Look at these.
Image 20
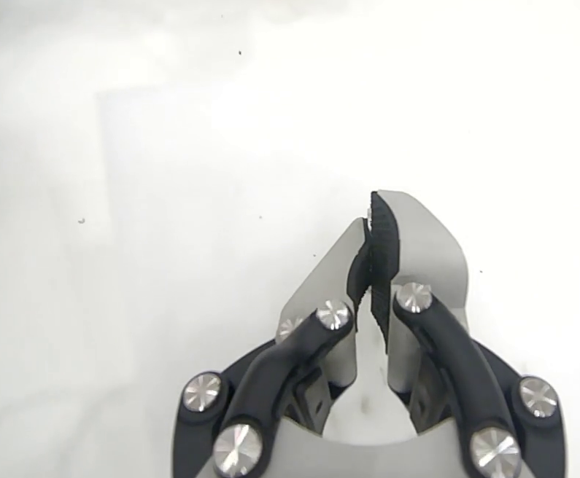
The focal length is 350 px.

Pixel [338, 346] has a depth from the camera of 3.3 inches.
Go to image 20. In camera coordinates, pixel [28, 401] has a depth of 6.9 inches.
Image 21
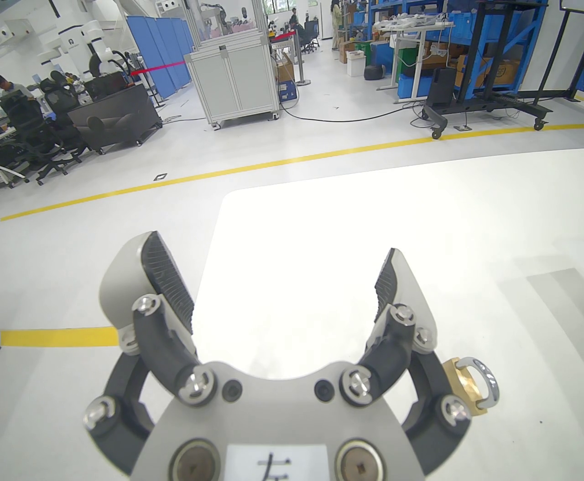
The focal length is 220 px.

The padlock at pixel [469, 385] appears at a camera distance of 7.0 inches.
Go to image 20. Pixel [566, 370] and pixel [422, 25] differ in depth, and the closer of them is pixel [566, 370].
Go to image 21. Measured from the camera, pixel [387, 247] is 12.3 inches away.
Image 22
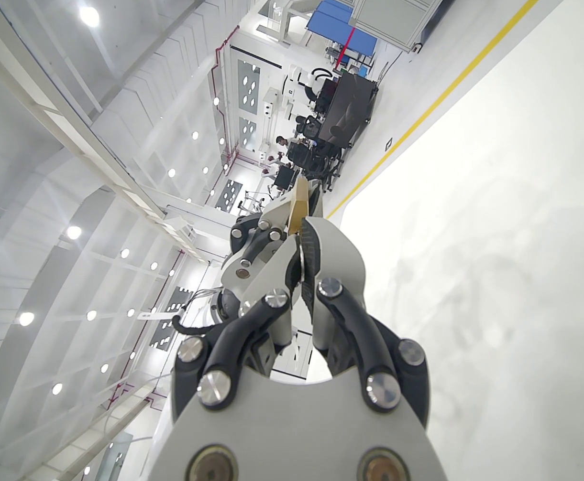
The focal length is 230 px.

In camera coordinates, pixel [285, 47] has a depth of 242.6 inches.
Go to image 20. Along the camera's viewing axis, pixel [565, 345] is 6.7 inches out.
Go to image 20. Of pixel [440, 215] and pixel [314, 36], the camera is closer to pixel [440, 215].
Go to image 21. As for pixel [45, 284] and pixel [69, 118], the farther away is pixel [69, 118].
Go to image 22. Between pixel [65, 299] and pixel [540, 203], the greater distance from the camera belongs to pixel [65, 299].
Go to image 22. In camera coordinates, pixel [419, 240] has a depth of 12.0 inches.
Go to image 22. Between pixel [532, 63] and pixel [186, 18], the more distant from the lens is pixel [186, 18].
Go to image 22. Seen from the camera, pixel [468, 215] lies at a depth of 9.3 inches.
